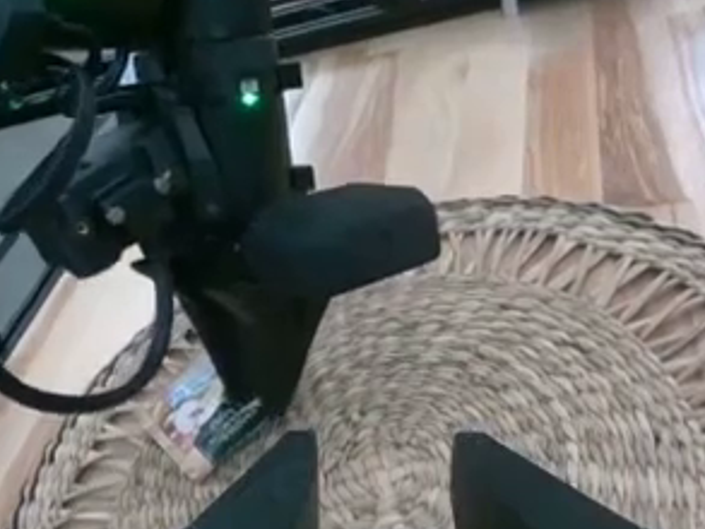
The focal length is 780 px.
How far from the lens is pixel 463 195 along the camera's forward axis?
0.47 meters

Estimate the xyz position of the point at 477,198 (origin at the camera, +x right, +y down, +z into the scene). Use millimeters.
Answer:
(72, -38, 465)

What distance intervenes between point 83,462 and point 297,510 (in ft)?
1.12

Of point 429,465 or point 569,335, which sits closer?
point 429,465

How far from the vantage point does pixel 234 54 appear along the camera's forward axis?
28.5 cm

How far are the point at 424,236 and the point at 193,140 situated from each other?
0.296 ft

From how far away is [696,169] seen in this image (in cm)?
42.5

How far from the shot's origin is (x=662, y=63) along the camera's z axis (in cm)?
51.7

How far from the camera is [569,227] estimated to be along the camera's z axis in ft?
1.35

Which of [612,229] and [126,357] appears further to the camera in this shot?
[126,357]

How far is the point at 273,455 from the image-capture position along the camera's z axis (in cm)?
9.5

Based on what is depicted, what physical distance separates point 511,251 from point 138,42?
22.1cm

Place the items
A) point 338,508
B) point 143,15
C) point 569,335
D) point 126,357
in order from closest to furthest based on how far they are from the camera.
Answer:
point 143,15 < point 338,508 < point 569,335 < point 126,357

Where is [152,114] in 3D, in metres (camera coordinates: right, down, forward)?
(-0.074, -0.055, 0.290)

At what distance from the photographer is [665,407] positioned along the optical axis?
1.032 feet

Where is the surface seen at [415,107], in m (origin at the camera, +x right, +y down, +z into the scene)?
(0.044, -0.112, 0.576)

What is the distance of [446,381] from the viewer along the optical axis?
1.168 ft

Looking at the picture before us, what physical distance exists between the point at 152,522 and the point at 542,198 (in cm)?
26.7

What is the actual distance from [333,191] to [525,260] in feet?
0.51

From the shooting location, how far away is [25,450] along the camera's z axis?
0.41 metres

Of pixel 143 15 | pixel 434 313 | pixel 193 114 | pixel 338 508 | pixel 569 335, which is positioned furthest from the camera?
pixel 434 313

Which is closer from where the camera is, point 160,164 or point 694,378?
point 160,164

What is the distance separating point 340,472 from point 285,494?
0.849ft
